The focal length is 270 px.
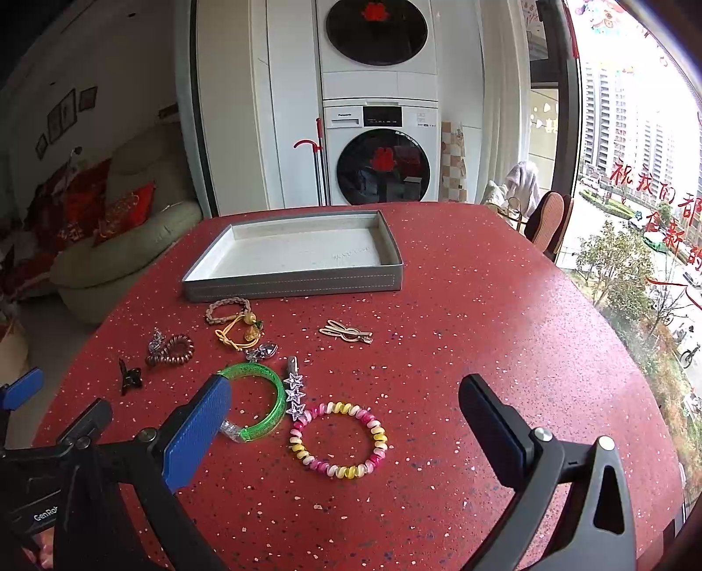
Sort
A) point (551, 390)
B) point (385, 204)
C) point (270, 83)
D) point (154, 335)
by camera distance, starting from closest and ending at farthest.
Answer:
point (551, 390) → point (154, 335) → point (385, 204) → point (270, 83)

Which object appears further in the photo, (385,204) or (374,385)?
(385,204)

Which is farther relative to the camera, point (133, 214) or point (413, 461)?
point (133, 214)

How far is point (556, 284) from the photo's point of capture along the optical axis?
324 mm

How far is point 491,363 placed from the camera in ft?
0.756

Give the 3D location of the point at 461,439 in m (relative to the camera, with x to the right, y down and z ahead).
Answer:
(0.091, 0.108, 0.175)

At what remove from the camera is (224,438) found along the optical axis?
0.610 ft

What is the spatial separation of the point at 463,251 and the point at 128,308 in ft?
1.890

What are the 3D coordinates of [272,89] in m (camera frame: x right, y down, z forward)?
(-0.371, -1.096, 1.060)

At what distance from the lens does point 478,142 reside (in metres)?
1.304

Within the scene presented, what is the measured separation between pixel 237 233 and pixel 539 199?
1.080 meters

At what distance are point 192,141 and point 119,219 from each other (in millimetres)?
609

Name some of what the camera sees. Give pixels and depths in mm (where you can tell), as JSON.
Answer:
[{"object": "translucent green bangle", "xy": [259, 400]}, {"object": "grey tray", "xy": [299, 281], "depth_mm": 324}, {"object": "star-studded clip", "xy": [295, 393], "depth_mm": 213}, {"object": "gold hair clip", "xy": [347, 332], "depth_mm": 277}]

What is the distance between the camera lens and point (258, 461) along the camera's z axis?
0.171m

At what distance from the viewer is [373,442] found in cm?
18.3

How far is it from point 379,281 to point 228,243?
1.039ft

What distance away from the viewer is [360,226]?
0.499 m

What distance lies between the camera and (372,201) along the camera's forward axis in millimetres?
1411
